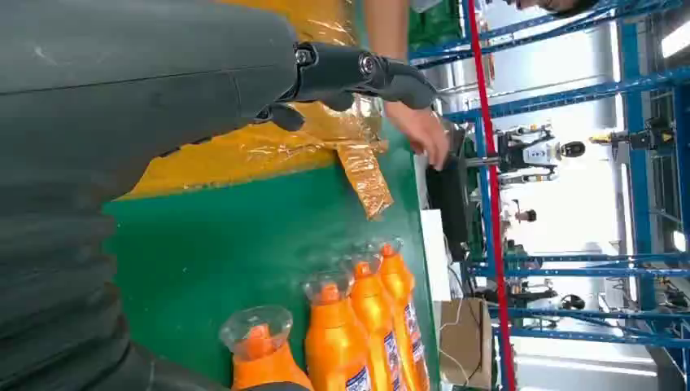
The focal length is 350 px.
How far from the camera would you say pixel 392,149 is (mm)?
I'd estimate 748 mm.
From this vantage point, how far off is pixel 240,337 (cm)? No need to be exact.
29 cm from the camera.
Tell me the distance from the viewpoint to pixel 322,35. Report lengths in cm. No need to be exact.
Depth: 52 cm.
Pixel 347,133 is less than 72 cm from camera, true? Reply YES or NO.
YES
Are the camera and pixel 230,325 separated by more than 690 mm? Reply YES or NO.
NO
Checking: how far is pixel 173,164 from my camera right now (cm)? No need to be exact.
Looks like 28 cm.
